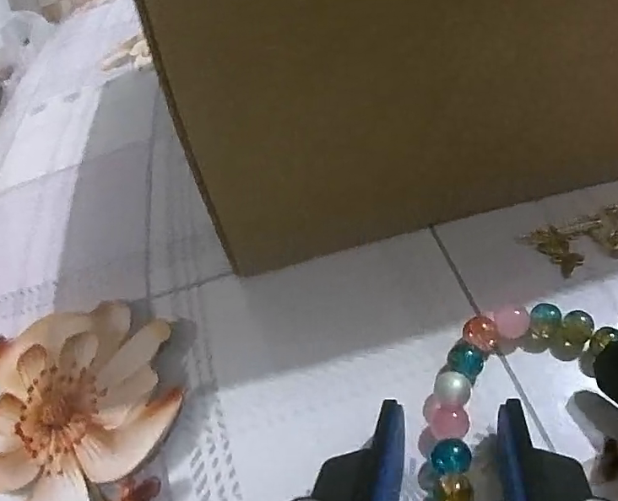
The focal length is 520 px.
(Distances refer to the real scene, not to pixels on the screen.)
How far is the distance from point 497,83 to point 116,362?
0.14 meters

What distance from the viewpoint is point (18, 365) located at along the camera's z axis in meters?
0.16

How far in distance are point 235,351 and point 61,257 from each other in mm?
95

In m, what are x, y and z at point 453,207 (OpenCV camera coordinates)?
(0.047, -0.014, 0.164)

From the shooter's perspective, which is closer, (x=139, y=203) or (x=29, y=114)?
(x=139, y=203)

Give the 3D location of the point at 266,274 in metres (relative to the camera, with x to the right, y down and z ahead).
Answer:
(-0.014, 0.008, 0.169)

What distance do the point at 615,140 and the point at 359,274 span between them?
10.0 cm

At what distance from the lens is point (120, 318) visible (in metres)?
0.17

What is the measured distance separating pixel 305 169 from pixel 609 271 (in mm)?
100

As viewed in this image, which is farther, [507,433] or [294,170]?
[294,170]

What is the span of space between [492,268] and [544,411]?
0.05 metres

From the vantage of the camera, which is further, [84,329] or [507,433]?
[84,329]

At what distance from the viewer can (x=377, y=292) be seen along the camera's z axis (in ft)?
0.51

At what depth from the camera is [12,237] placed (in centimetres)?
21.0

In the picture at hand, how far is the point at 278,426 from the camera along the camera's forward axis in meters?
0.13

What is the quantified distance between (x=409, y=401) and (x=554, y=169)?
9.2cm

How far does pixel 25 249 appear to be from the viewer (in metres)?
0.20

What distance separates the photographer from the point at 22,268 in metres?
0.20

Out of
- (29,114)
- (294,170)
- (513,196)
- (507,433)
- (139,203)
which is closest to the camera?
(507,433)

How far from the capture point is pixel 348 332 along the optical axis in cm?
14.9

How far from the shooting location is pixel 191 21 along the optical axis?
104 mm

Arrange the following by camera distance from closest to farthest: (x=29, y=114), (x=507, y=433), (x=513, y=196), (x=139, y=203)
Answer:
(x=507, y=433) < (x=513, y=196) < (x=139, y=203) < (x=29, y=114)

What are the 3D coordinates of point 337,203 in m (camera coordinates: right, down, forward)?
(0.008, -0.014, 0.154)
